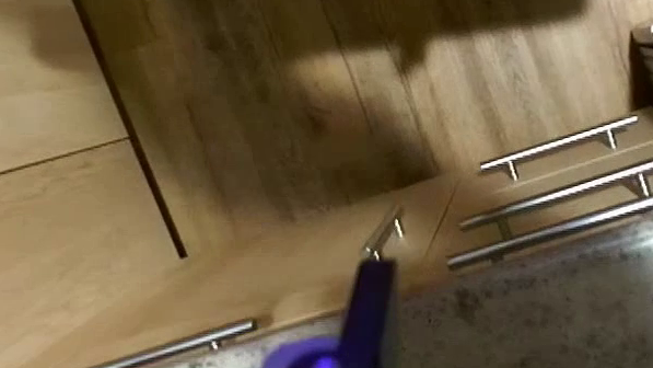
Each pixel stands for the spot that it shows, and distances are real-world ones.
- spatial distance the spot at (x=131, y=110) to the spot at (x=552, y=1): 0.75 m.
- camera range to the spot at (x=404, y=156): 1.39 m.
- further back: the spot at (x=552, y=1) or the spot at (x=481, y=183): The spot at (x=552, y=1).
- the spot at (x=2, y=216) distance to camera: 1.05 m.
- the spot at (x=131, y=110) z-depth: 1.48 m.
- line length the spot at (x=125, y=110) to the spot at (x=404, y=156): 0.50 m.
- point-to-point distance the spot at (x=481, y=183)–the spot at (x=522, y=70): 0.37 m.
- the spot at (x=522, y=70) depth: 1.32 m.
